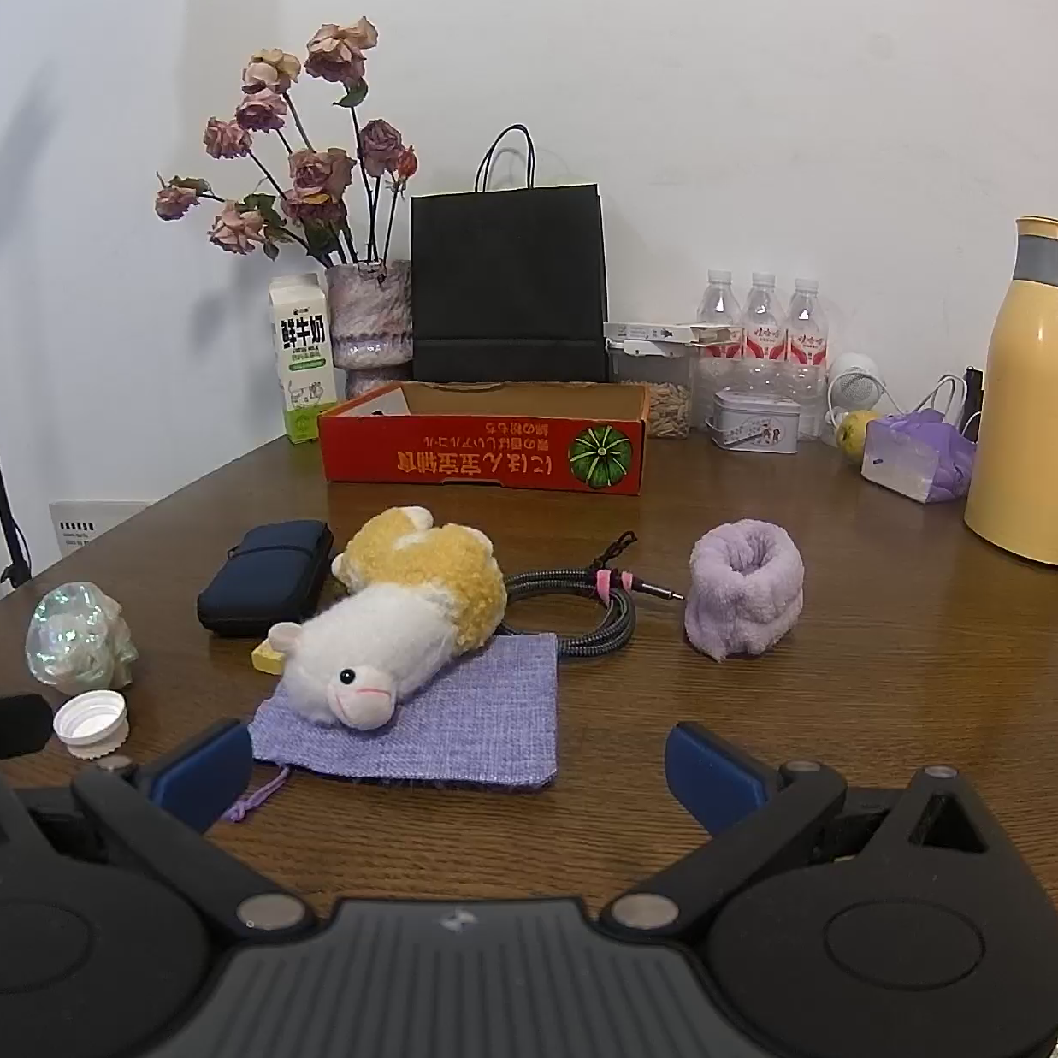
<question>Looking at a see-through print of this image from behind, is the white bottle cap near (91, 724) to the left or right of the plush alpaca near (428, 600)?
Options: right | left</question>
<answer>right</answer>
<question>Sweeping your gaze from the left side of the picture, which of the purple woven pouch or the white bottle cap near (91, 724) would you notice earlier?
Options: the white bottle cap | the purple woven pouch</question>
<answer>the white bottle cap</answer>
